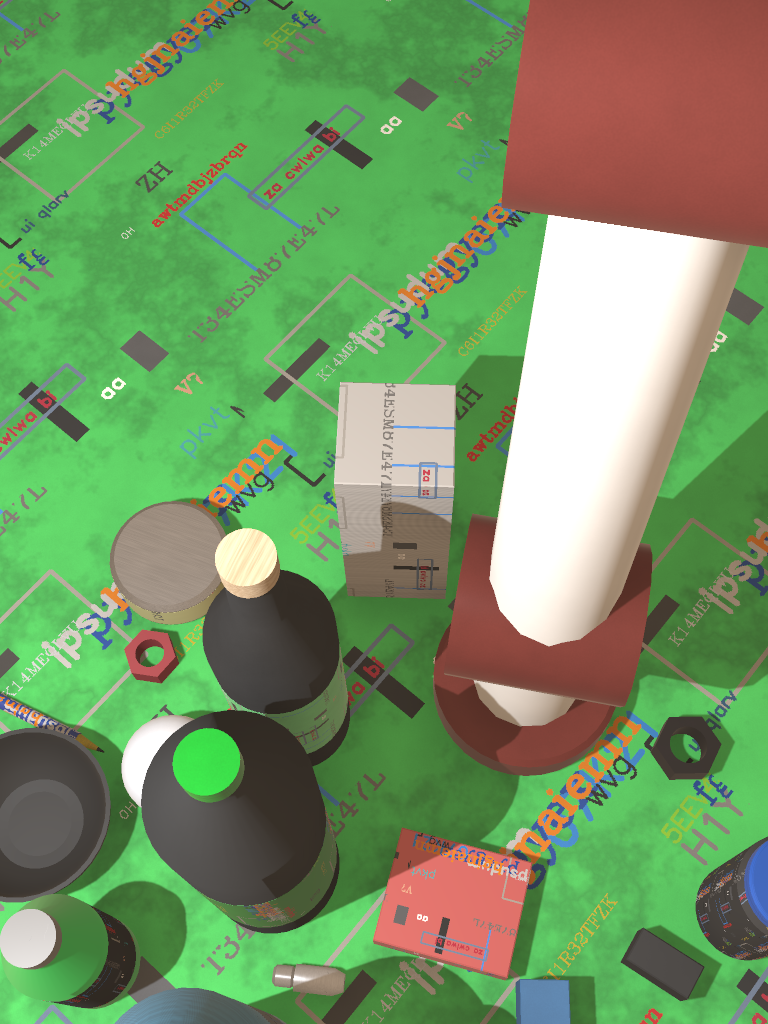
Looking at this photo, what's the depth of the can at (168, 562)?
(1) 582 millimetres (2) 901 millimetres (3) 1392 millimetres (4) 2152 millimetres
Answer: (2) 901 millimetres
How far does the camera sit from the bottle at (243, 819)?
(1) 312 millimetres (2) 1125 millimetres (3) 593 millimetres
Answer: (3) 593 millimetres
Distance from camera: which is greater, the spot at (515, 298) or the spot at (274, 978)?
(1) the spot at (274, 978) (2) the spot at (515, 298)
Answer: (2) the spot at (515, 298)
Next: the spot at (384, 579) or the spot at (740, 290), which is closer to the camera?
(1) the spot at (740, 290) (2) the spot at (384, 579)
Answer: (2) the spot at (384, 579)
Order the spot at (458, 848) and the spot at (495, 488) by distance to the camera: which is closest?
(1) the spot at (458, 848) (2) the spot at (495, 488)
Answer: (1) the spot at (458, 848)
